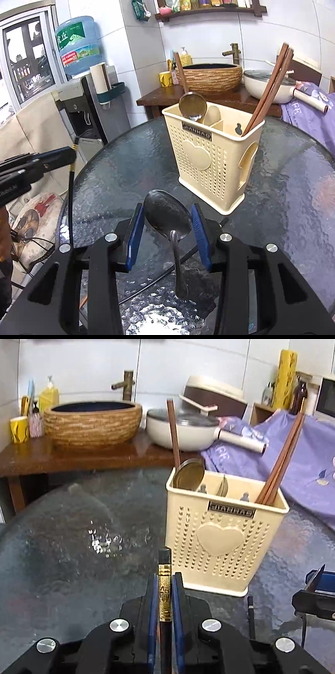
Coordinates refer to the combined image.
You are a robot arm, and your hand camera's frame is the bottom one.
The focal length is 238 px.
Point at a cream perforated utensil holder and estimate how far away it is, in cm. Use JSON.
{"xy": [225, 542], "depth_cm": 28.0}
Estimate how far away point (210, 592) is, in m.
0.336
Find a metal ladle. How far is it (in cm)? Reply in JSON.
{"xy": [186, 479], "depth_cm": 29.6}
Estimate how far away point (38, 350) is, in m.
0.788
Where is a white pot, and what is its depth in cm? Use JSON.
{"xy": [182, 428], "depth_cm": 76.8}
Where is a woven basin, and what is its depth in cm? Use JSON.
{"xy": [93, 422], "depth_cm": 69.2}
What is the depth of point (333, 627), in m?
0.281
